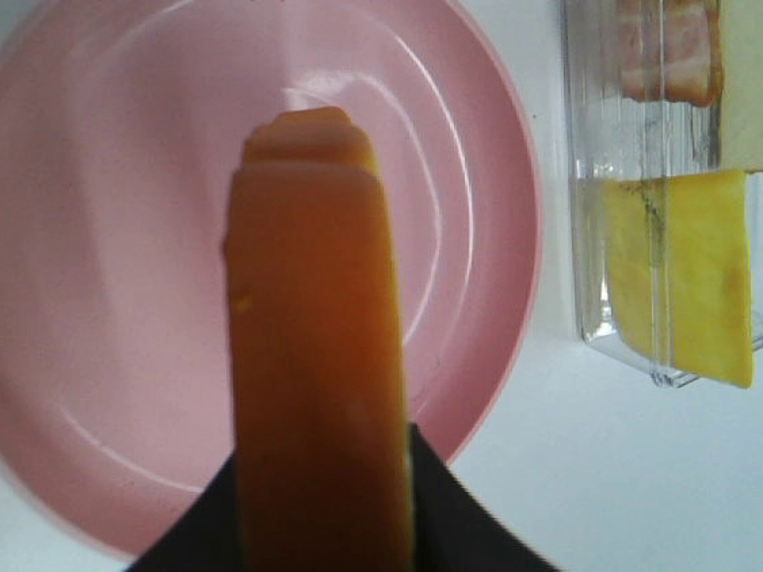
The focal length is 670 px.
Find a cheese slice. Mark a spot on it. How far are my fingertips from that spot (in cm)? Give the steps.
Where the fingertips would meet: pixel (326, 471), depth ≈ 12.1 cm
Cheese slice: pixel (704, 305), depth ≈ 26.2 cm
Ahead = object depth − fingertip depth = 26.2 − 12.1 = 14.1 cm
Right of the fingertips ≈ 14.6 cm
Down from the fingertips ≈ -2.8 cm
Total distance = √(ahead² + right² + down²) = √(14.1² + 14.6² + (-2.8)²) = 20.5 cm
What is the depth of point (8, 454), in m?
0.194
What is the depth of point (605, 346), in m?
0.325
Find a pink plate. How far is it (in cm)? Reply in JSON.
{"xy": [80, 270], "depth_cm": 21.4}
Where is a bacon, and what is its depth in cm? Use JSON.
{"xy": [691, 48], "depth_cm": 23.4}
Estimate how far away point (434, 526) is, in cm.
8.3
